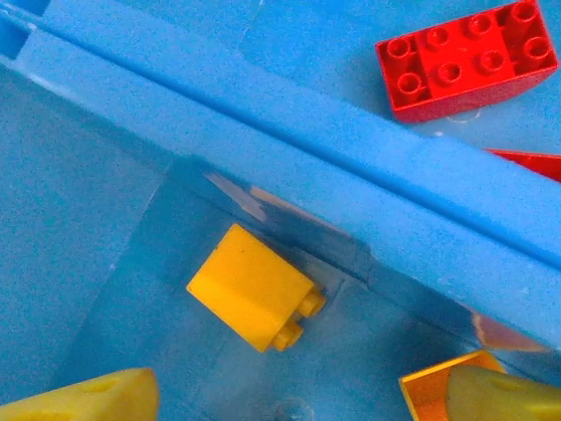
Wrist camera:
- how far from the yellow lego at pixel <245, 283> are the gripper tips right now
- Close to 58 mm.
